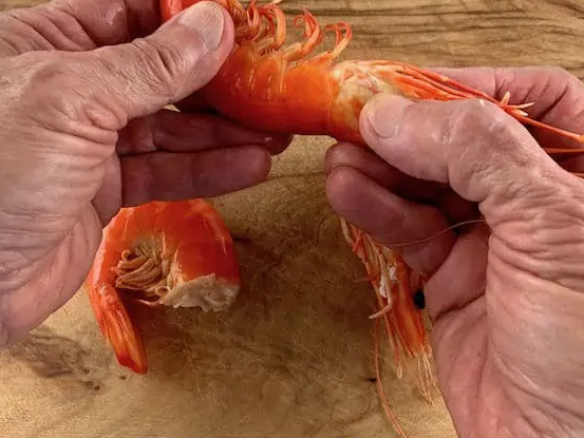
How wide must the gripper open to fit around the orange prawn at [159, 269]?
2.3 inches
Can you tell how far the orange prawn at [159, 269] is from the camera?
17.8 inches
